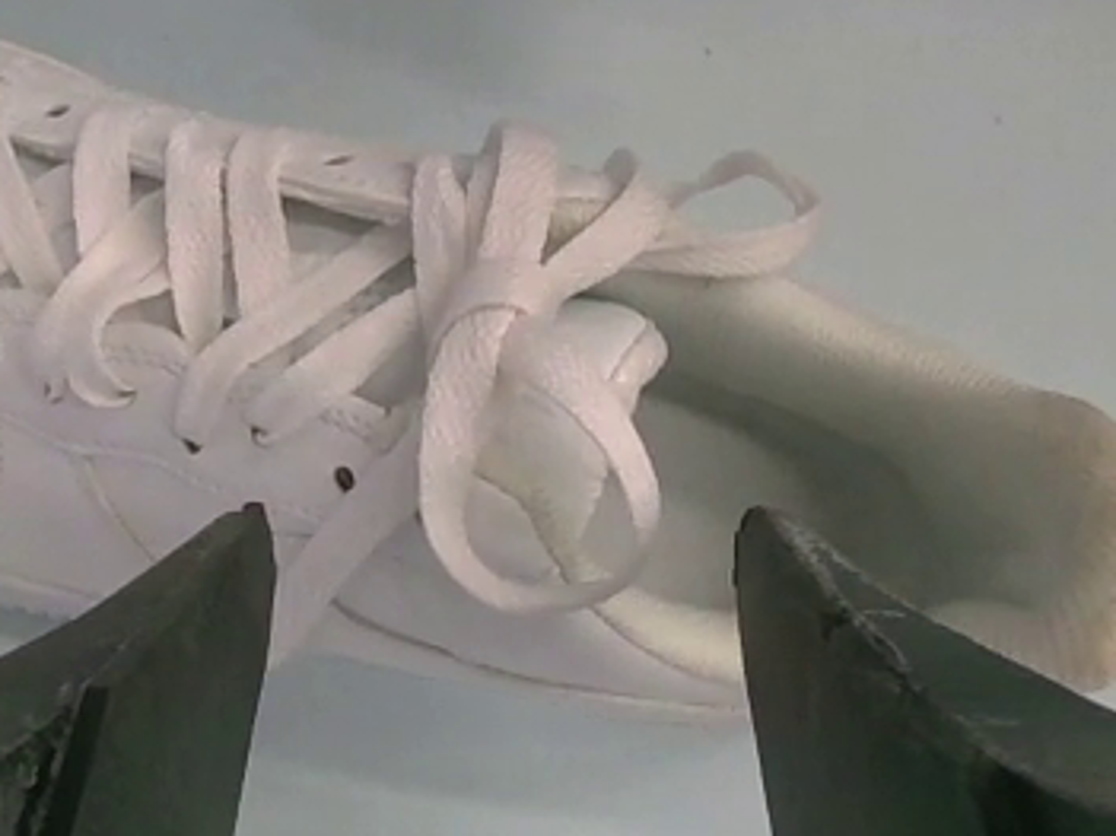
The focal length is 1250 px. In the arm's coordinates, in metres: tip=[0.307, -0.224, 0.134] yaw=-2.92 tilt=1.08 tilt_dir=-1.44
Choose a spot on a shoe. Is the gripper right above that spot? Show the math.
Shoe: at (7, 319)
Spot straight below the gripper: (482, 556)
Gap right in the image ≈ -0.069 m
Gap up in the image ≈ 0.038 m
Image right, in the arm's axes = (cos(yaw), sin(yaw)) = (cos(-2.92), sin(-2.92)) = (-0.976, -0.220)
Image up, in the arm's axes = (-sin(yaw), cos(yaw)) = (0.220, -0.976)
Move = gap right * image right + gap up * image up = -0.069 * (-0.976, -0.220) + 0.038 * (0.220, -0.976) = (0.076, -0.022) m
Target = tip + move = (0.307, -0.224) + (0.076, -0.022) = (0.383, -0.246) m
Length of the move = sqrt(0.076^2 + (-0.022)^2) = 0.079 m
Lined up (within 0.02 m)? 0.079 >= 0.02, so no
